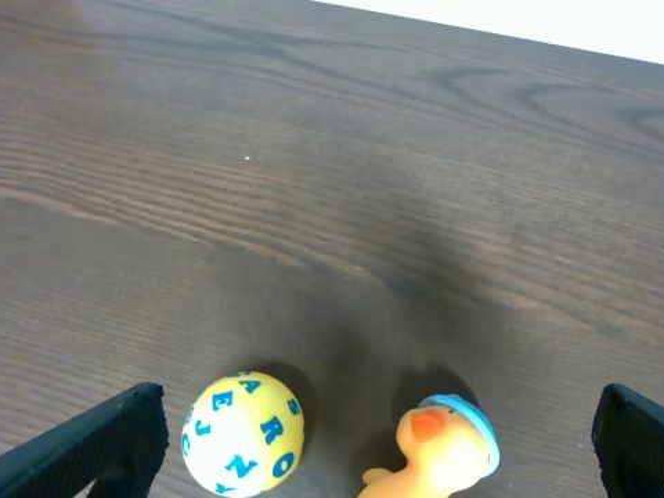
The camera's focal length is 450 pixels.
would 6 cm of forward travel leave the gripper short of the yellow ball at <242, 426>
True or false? true
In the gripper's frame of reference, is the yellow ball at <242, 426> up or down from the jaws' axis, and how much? down by 4.3 in
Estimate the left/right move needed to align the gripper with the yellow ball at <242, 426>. left by 2.6 in
